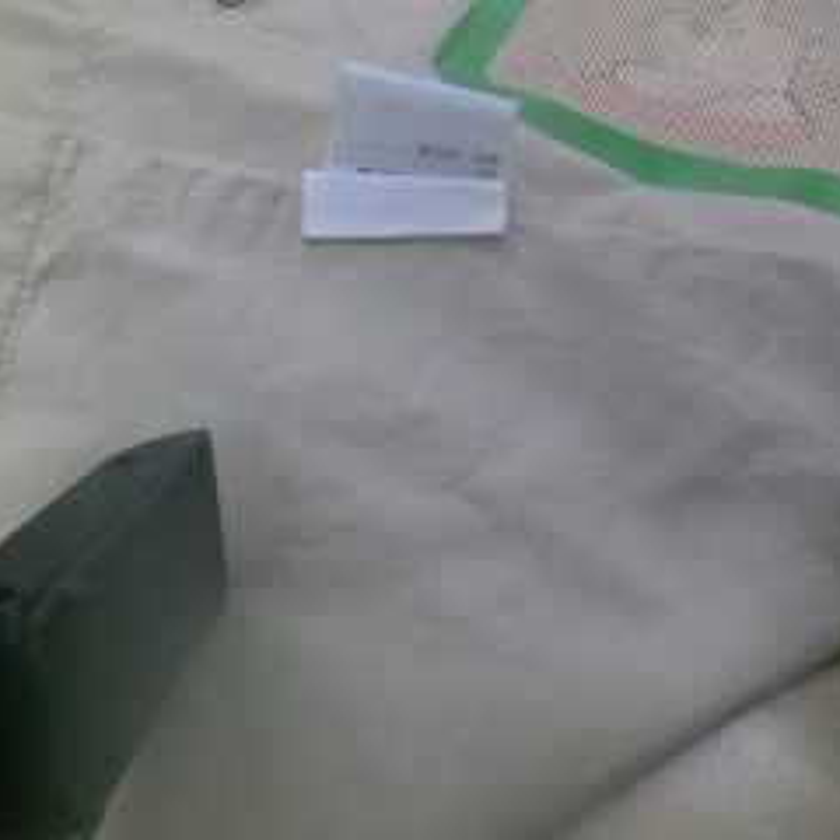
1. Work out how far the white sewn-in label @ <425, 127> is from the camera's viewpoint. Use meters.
Around 0.114 meters
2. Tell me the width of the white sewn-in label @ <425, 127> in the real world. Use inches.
Around 0.5 inches
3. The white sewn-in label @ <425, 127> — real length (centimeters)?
Around 2.6 centimeters
